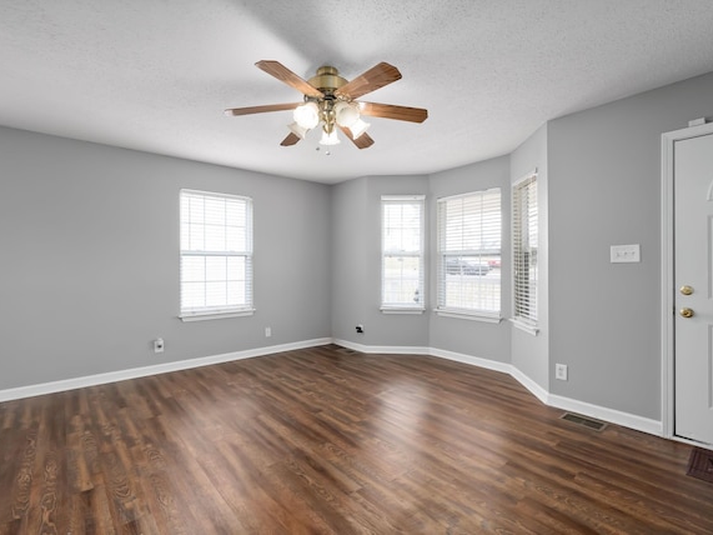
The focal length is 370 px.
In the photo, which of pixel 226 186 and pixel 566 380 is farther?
pixel 226 186

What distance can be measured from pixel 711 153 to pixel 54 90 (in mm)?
4680

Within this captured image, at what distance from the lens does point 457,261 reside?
15.9ft

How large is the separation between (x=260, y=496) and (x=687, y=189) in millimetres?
3412

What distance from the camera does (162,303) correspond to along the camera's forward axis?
4312mm

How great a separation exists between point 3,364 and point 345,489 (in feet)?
11.5

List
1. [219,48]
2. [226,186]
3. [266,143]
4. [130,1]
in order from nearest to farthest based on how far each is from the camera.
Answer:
[130,1], [219,48], [266,143], [226,186]

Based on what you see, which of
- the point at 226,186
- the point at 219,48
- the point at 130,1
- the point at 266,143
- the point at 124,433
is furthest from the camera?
the point at 226,186

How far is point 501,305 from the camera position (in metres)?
4.36

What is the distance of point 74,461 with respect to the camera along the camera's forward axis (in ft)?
7.68

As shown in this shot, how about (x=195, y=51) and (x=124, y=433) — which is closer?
(x=195, y=51)

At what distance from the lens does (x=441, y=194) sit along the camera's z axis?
496 centimetres

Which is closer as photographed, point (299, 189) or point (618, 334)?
point (618, 334)

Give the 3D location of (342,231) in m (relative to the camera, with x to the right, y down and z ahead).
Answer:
(-0.22, -0.55, 5.66)

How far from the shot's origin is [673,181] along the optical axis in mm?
2628

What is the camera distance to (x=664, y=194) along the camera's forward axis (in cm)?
266

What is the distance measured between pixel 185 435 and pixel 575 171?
12.4 ft

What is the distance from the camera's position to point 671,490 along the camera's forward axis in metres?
2.03

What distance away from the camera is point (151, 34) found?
2062 millimetres

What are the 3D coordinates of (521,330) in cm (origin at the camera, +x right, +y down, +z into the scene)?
(178, 68, 395)

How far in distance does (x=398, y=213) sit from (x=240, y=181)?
7.30ft

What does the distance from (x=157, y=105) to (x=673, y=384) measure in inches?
175

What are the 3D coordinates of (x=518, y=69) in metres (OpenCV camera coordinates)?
(1.08, -1.31, 2.43)
